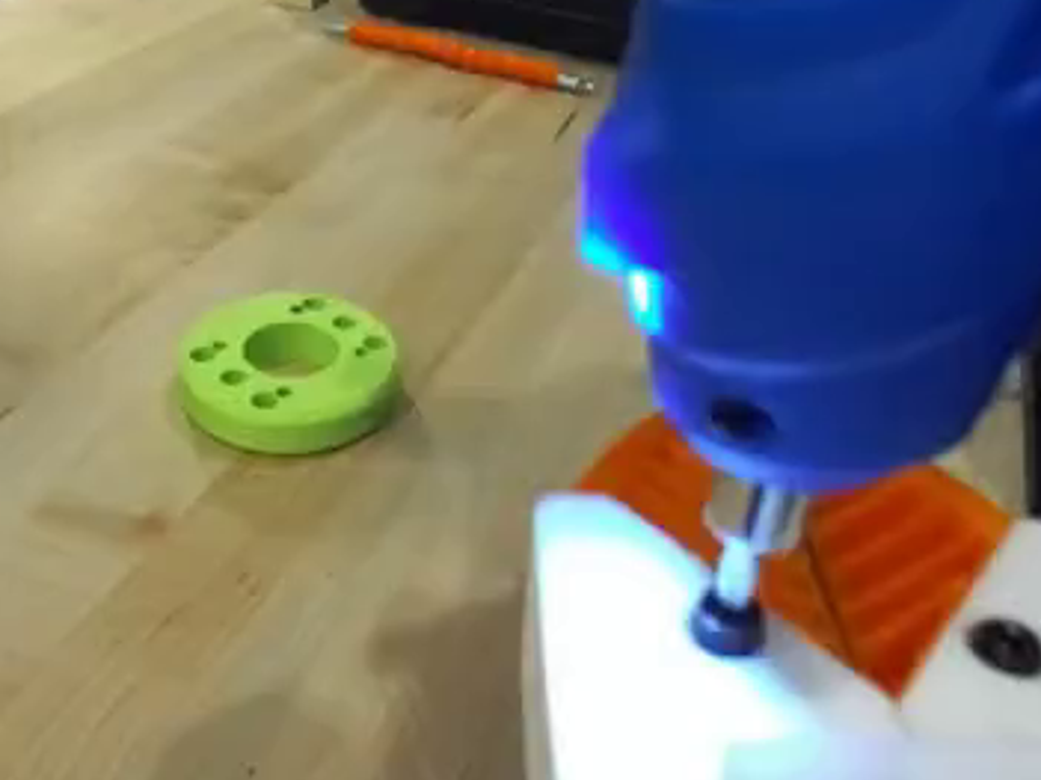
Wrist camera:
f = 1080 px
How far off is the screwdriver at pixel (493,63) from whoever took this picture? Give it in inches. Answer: 28.9 inches.
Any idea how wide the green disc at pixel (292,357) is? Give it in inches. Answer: 3.3 inches.
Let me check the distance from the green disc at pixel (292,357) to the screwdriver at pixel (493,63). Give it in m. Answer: 0.358 metres.
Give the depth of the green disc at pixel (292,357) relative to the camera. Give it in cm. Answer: 45.0 centimetres.
